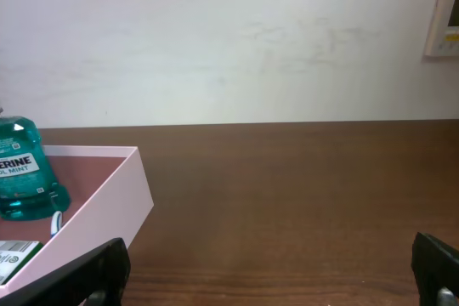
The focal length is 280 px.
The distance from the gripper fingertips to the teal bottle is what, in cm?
approximately 38.4 cm
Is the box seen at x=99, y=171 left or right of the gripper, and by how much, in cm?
left by 21.4 cm
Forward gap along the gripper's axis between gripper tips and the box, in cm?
approximately 24.4 cm
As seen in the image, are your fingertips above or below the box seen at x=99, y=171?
below
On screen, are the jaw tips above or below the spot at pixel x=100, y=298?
above
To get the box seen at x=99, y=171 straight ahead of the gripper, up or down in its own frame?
down
